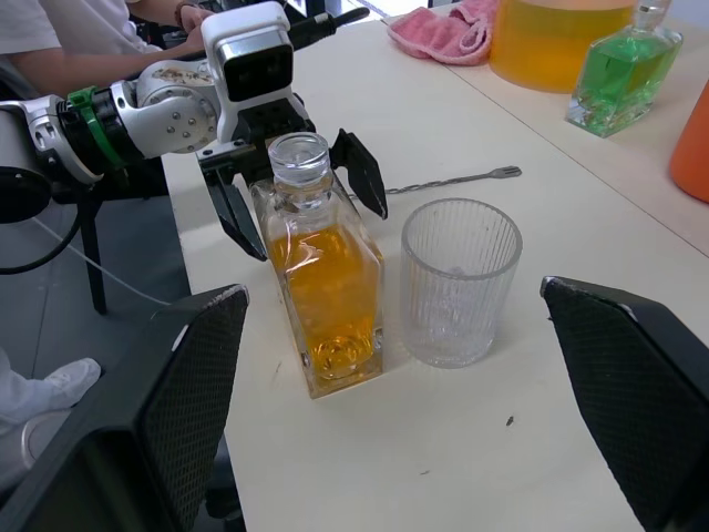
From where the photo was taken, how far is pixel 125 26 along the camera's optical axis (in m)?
0.920

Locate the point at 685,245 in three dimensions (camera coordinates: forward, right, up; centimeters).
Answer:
(35.9, 27.4, 1.3)

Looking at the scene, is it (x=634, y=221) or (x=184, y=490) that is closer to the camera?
(x=184, y=490)

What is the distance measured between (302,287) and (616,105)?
421mm

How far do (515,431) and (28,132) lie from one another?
0.379 meters

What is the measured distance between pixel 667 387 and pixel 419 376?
0.774 ft

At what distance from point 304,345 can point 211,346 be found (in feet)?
0.551

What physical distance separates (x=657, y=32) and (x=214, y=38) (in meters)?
0.438

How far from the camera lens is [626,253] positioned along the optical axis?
0.357m

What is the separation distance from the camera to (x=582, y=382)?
0.088 m

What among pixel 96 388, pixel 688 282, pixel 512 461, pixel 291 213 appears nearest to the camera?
pixel 96 388

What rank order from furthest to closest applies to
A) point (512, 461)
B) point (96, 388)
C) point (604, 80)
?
point (604, 80) > point (512, 461) > point (96, 388)

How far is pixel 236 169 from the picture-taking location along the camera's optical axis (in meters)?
0.269

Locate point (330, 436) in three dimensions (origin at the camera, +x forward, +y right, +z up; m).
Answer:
(0.266, -0.015, -0.107)

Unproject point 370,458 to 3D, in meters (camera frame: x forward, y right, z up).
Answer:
(0.256, 0.009, -0.116)

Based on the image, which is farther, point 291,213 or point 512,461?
point 512,461

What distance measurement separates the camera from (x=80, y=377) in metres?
1.113

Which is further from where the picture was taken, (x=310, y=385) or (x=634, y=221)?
(x=634, y=221)

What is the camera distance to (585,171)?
0.434 m

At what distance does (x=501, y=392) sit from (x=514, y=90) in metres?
0.421

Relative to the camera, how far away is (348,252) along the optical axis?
211 millimetres

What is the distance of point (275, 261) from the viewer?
0.210m

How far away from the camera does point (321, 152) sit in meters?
0.201
